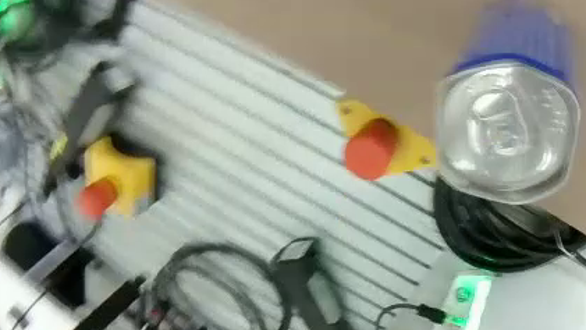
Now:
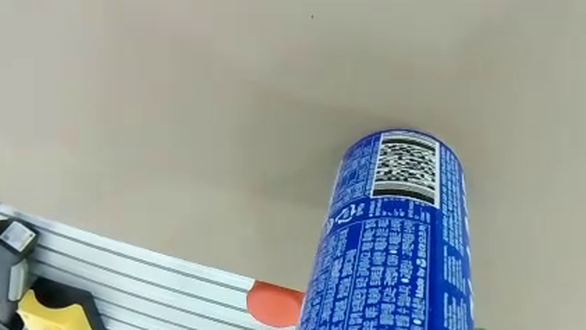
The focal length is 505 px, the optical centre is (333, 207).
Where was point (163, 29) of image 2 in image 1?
out of view
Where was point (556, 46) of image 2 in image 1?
out of view
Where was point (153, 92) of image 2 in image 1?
out of view
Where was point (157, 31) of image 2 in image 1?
out of view
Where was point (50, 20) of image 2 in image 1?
out of view
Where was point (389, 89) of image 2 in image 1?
out of view
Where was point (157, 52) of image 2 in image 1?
out of view
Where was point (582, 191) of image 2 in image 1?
out of view
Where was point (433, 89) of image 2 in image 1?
out of view
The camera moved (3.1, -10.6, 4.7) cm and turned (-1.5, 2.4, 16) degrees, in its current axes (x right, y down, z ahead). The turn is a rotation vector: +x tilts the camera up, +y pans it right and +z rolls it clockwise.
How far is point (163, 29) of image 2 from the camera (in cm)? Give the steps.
Same point in image 1: out of view, so can't triangulate
Depth ~ 17.2 cm
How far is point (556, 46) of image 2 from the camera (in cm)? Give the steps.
Same point in image 1: out of view, so can't triangulate
Depth ~ 14.7 cm
